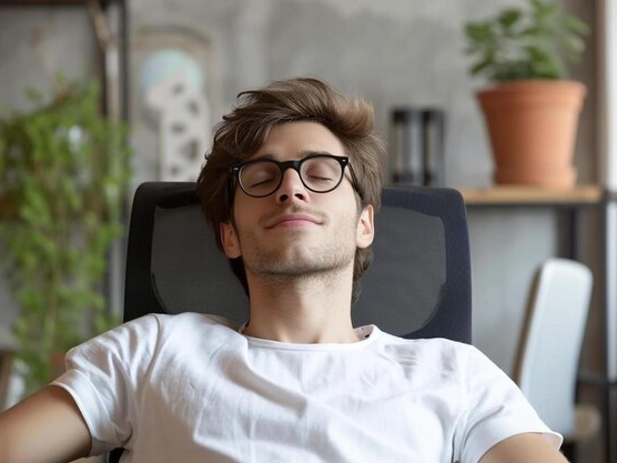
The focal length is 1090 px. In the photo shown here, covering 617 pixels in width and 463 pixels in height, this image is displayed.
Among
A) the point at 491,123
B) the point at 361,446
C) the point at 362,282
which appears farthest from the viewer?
the point at 491,123

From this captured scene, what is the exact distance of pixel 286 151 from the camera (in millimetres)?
1512

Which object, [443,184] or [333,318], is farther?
[443,184]

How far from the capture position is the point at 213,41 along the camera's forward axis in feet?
10.2

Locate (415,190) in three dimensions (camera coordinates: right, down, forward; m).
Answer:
(0.16, -0.06, 1.67)

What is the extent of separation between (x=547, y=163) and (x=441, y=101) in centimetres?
43

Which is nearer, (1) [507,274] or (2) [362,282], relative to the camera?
(2) [362,282]

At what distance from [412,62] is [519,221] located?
1.80 ft

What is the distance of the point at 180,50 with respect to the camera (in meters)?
3.10

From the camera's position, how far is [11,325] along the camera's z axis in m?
3.08

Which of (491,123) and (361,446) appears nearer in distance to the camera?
(361,446)

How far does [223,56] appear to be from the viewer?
3095 mm

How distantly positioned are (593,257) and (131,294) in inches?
71.0

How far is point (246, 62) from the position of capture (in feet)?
10.1

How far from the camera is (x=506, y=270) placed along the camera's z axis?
10.2 feet

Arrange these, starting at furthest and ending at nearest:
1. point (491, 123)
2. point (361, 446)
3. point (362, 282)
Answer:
point (491, 123), point (362, 282), point (361, 446)

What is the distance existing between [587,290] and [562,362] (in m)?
0.19

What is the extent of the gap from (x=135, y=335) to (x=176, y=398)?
12 cm

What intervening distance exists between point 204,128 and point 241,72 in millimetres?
194

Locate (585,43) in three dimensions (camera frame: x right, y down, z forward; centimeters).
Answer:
(78, -53, 307)

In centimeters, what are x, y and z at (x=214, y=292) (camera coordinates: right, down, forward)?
(-14, 9, 165)

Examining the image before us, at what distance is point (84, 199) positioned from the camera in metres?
2.88

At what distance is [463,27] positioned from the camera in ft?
10.1
